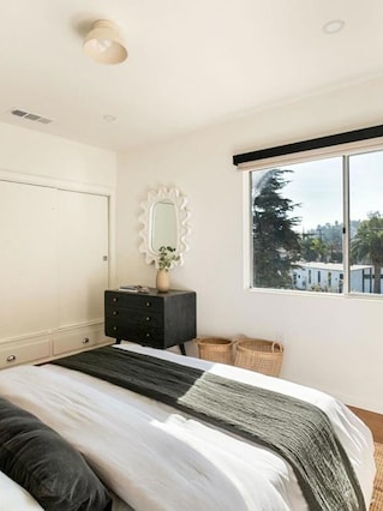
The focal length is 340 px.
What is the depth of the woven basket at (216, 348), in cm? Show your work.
Edge pixels: (197, 350), (232, 350)
True size ≈ 32.7 cm
Apparent size = 232 − 197 = 35 px
Depth = focal length × true size / apparent size = 340 × 32.7 / 35 = 317.7 cm
